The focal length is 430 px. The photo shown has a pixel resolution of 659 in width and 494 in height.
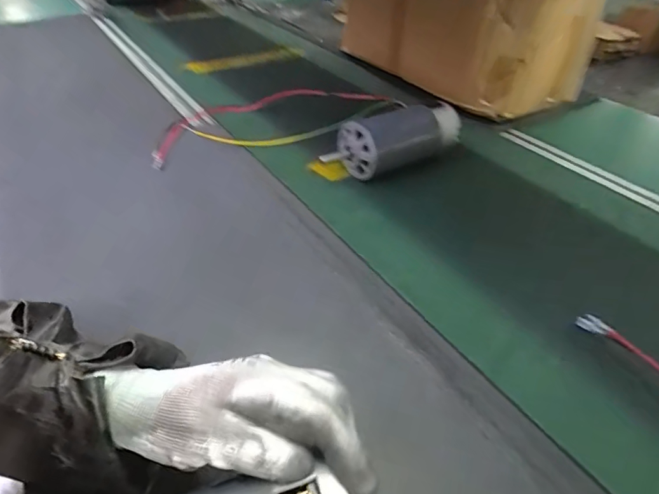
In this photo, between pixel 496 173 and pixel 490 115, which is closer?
pixel 496 173

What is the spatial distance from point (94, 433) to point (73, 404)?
0.021 meters

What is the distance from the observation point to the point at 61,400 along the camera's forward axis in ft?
0.792

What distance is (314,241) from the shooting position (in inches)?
20.02

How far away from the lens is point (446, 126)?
2.133 feet

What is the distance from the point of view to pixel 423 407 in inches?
13.87

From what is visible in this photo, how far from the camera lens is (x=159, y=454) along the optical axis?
0.716 ft

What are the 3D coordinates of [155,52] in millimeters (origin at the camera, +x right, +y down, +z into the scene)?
(-413, -462, 1014)

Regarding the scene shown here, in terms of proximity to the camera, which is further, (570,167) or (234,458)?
(570,167)

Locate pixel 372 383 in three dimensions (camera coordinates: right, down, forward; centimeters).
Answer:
(3.7, 11.9, 37.4)

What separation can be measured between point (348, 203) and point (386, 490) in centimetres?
36.4

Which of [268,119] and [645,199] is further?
[268,119]

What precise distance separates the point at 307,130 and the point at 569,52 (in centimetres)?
47.6

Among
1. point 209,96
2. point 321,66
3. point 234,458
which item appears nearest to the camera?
point 234,458

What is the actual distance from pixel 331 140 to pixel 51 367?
0.513 m

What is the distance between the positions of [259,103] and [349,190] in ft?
0.973

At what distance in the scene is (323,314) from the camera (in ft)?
1.595

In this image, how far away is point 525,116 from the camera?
0.815 m

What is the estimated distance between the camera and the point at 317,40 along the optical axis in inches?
44.99

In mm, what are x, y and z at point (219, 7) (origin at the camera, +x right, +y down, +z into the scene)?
(-382, -832, 1486)

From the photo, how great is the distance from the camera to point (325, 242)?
50.1 cm

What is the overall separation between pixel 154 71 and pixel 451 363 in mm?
891

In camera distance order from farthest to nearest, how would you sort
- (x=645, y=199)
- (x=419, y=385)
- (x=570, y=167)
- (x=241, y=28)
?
(x=241, y=28)
(x=570, y=167)
(x=645, y=199)
(x=419, y=385)
